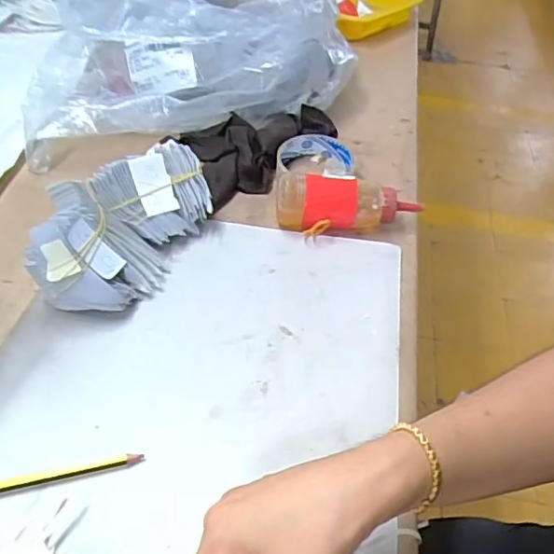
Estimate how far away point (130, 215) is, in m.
0.468
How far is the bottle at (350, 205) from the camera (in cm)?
55.6
